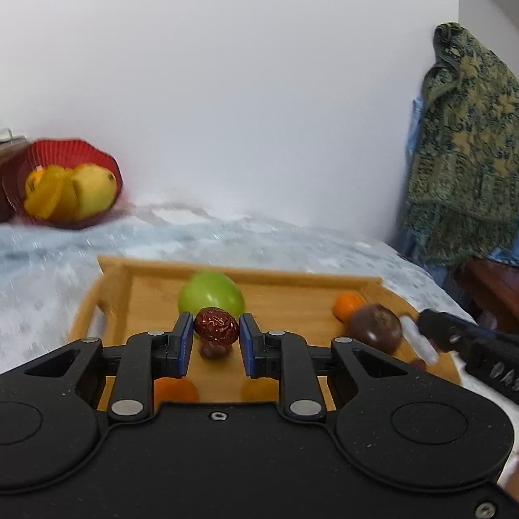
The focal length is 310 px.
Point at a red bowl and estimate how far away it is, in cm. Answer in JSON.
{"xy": [67, 153], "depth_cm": 52.7}
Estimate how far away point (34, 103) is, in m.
0.525
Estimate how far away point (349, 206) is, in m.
0.733
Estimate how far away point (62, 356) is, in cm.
8.2
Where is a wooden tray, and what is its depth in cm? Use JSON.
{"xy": [134, 293], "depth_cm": 31.6}
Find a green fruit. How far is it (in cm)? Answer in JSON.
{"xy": [207, 290], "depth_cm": 25.7}
